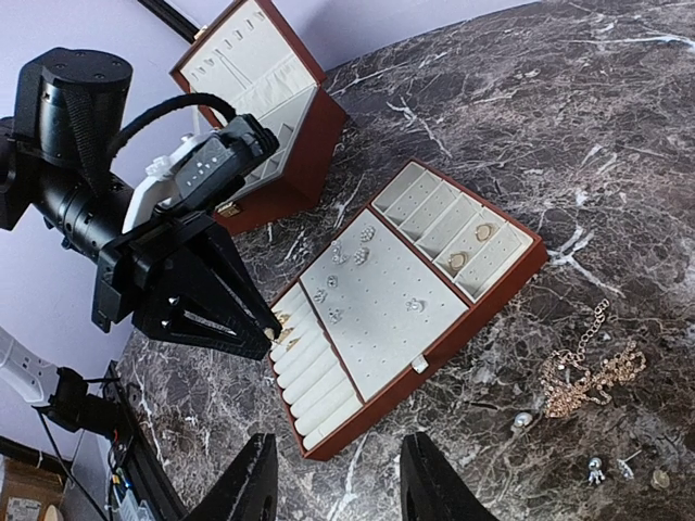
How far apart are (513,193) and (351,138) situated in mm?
252

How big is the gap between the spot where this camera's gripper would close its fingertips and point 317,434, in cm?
16.0

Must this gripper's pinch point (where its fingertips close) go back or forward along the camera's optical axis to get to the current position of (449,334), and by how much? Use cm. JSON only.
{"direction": "forward", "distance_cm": 11.8}

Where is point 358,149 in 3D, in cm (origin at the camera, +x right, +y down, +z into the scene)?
(2.6, -13.3, 42.9)

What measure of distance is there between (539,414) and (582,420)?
0.084ft

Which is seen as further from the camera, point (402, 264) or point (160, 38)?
point (160, 38)

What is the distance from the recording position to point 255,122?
0.569ft

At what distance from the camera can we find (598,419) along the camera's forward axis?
0.486 ft

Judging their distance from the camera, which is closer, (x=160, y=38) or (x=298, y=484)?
(x=298, y=484)

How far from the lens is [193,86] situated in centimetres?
56.1

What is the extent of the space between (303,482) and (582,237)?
0.26 m

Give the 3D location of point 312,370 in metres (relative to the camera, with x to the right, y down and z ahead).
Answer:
(-0.019, 0.082, 0.272)

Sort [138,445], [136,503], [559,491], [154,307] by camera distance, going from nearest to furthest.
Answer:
[559,491]
[154,307]
[136,503]
[138,445]

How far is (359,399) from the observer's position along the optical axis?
0.23m

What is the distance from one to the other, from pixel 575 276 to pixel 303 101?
420 mm

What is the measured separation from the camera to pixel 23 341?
0.56 metres

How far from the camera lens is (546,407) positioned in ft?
0.56

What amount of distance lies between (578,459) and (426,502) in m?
0.14

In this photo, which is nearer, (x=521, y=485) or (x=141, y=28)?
(x=521, y=485)

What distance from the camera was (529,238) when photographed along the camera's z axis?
206mm

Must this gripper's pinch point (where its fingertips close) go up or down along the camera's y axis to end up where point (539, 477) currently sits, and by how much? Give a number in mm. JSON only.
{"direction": "down", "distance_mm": 62}

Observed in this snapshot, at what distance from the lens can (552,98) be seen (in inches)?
10.57

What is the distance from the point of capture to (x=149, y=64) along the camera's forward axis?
0.68 metres

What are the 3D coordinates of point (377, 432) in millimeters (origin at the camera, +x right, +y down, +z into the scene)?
(27, 116, 234)

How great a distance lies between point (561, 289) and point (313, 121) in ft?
1.17

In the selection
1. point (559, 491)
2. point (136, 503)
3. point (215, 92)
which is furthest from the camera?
point (215, 92)

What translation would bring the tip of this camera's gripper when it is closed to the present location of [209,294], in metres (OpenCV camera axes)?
(-0.073, -0.033, 0.108)
